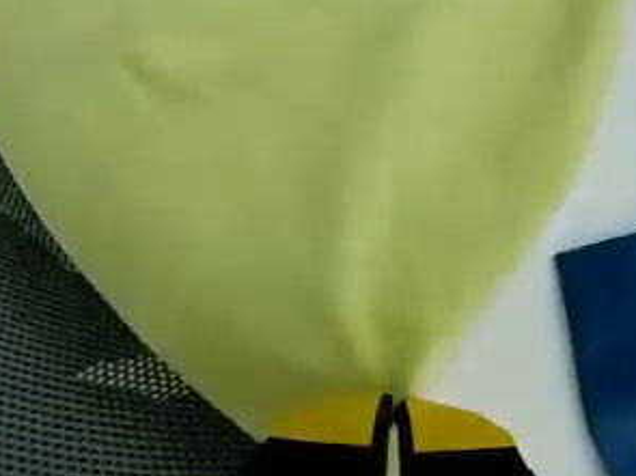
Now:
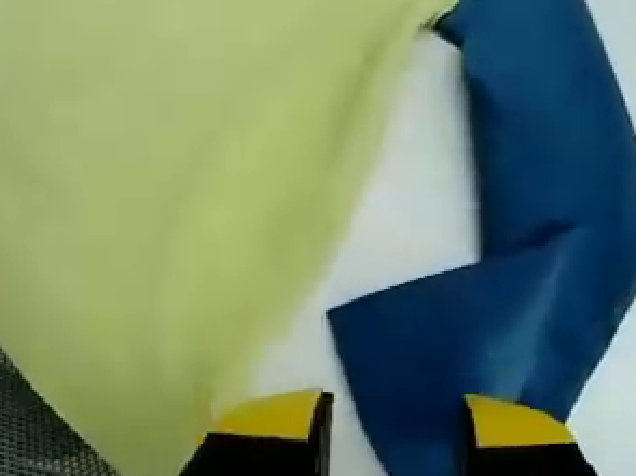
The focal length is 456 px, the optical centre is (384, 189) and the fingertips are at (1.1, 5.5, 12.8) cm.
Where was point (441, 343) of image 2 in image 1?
out of view
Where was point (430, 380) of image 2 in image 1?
out of view
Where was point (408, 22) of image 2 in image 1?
out of view
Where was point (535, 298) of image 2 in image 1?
out of view
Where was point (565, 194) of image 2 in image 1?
out of view
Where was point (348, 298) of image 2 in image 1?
[579, 243]
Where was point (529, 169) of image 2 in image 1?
out of view
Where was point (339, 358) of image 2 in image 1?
[563, 311]
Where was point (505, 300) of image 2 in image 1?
out of view
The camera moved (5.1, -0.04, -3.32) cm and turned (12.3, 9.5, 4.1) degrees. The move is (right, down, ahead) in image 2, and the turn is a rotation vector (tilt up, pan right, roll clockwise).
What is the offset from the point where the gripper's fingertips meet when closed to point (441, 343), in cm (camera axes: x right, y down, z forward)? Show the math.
Match in image 1: out of view, so can't triangulate
Depth ≈ 14.4 cm
Right of the camera ≈ 1.9 cm
Down from the camera ≈ 5.1 cm
Offset = (right, down, depth) − fingertips = (1.9, 5.1, 14.4) − (1.1, 5.5, 12.8) = (0.8, -0.4, 1.6) cm
Between the fingers? no
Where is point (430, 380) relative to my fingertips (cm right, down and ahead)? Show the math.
Match in image 1: out of view, so can't triangulate
Depth ≈ 14.0 cm
Right of the camera ≈ 1.5 cm
Down from the camera ≈ 6.3 cm
Offset = (right, down, depth) − fingertips = (1.5, 6.3, 14.0) − (1.1, 5.5, 12.8) = (0.4, 0.8, 1.2) cm
Between the fingers? maybe
